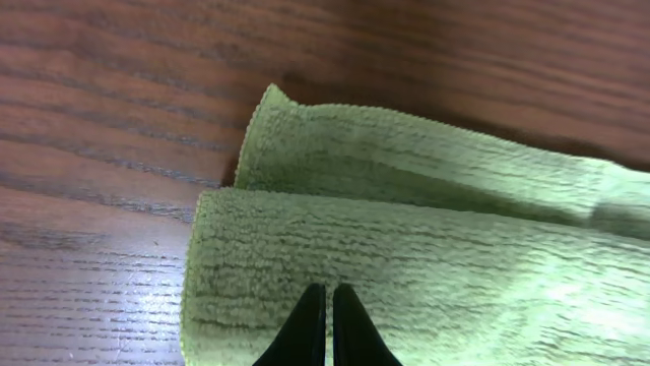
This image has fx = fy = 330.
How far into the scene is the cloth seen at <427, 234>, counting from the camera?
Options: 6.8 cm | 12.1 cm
12.1 cm
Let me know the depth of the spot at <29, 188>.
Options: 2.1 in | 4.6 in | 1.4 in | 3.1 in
4.6 in
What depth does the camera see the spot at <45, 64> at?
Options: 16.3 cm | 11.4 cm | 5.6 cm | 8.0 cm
11.4 cm
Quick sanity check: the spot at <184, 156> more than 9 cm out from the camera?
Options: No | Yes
Yes
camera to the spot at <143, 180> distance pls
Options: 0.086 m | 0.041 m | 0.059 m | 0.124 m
0.124 m
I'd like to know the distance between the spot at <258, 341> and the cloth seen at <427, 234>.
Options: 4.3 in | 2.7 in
2.7 in
